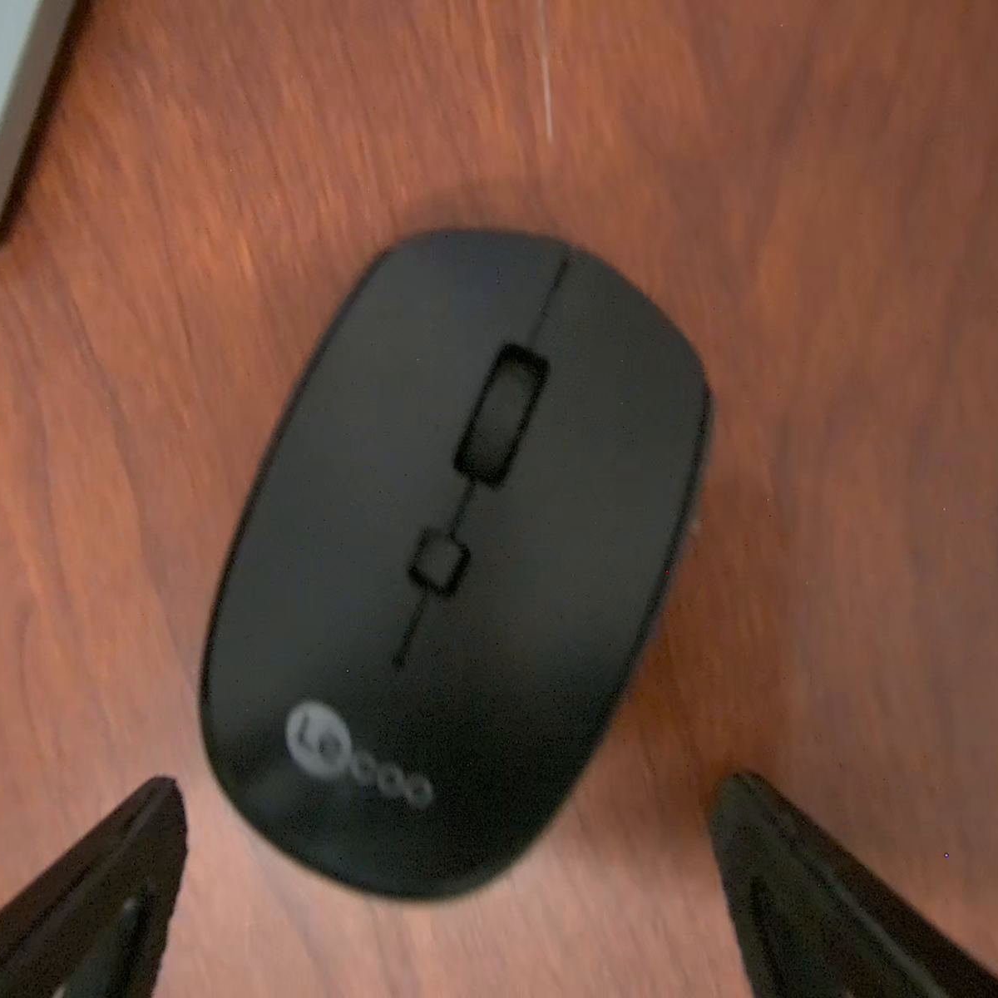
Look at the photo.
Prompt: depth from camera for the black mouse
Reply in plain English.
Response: The black mouse is at a depth of 7.5 cm.

